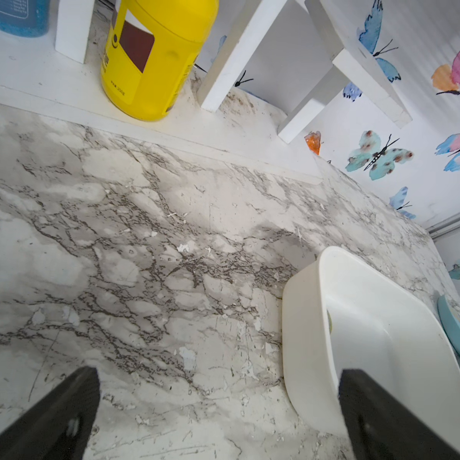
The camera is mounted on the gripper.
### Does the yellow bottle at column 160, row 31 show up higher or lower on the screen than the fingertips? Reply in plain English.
The yellow bottle at column 160, row 31 is higher in the image.

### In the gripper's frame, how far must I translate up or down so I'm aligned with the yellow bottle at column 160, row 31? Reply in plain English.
The TCP, moving up or down in the gripper's own frame to center on the yellow bottle at column 160, row 31, needs to go 12.8 centimetres up.

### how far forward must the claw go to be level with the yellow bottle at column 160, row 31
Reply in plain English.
The approach depth from the fingertips to the yellow bottle at column 160, row 31 is about 17.5 centimetres.

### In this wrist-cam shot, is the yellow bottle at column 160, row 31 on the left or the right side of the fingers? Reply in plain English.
To reach the yellow bottle at column 160, row 31, the hand has to go left.

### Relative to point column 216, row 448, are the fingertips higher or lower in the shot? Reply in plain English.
The fingertips are higher in the shot.

